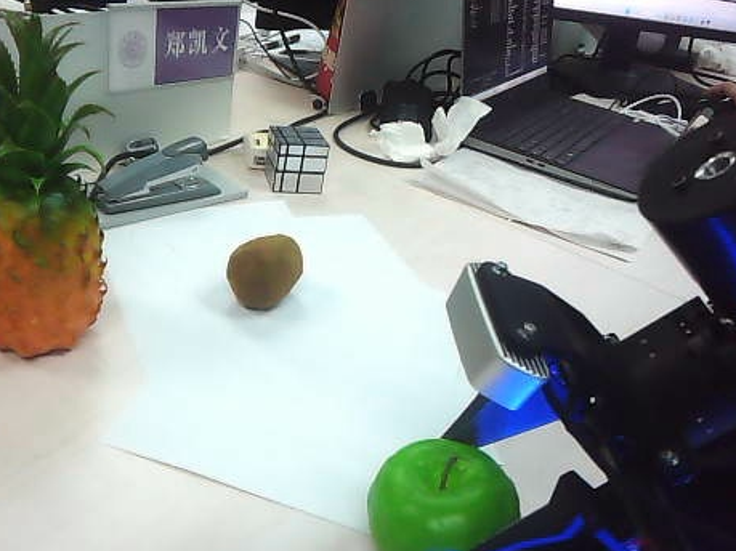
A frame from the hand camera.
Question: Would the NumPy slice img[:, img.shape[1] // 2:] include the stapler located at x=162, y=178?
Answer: no

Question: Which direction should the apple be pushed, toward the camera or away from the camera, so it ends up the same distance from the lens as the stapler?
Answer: away from the camera

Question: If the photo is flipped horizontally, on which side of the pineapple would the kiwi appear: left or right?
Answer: left

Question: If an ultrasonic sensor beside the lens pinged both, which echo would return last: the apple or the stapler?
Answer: the stapler

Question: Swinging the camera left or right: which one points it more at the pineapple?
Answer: left

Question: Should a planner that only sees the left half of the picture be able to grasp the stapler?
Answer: yes

